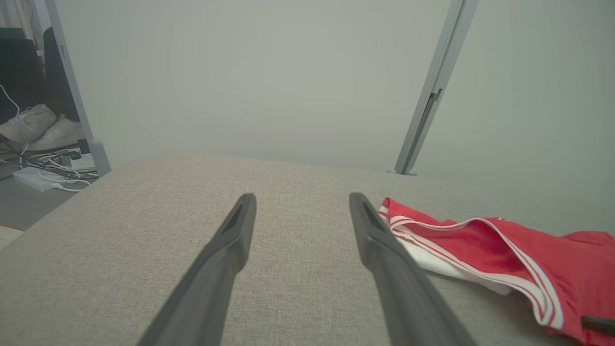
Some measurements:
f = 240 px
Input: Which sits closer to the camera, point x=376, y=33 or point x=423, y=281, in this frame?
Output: point x=423, y=281
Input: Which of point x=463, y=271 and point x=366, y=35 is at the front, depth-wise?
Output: point x=463, y=271
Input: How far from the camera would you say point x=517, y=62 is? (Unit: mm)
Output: around 615 mm
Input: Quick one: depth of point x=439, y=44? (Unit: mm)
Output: around 597 mm
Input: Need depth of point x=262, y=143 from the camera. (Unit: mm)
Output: around 735 mm
